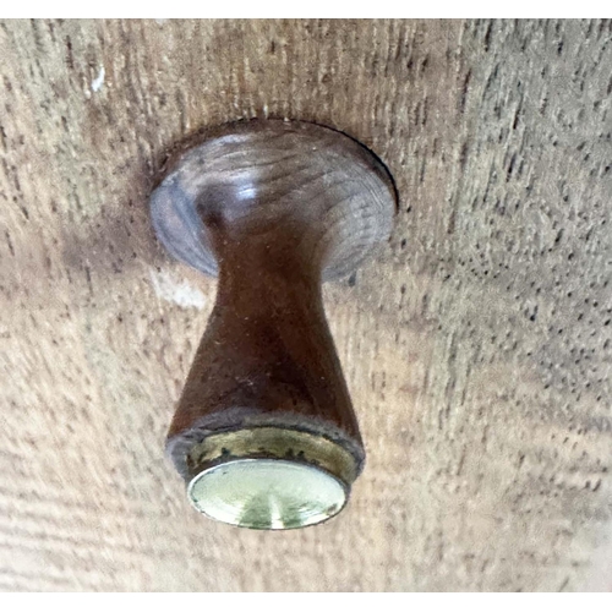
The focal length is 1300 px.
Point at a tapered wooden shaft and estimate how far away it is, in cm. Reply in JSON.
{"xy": [269, 316], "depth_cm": 12.3}
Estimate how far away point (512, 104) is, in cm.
12.6
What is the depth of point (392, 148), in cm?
13.0
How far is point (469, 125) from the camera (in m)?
0.128
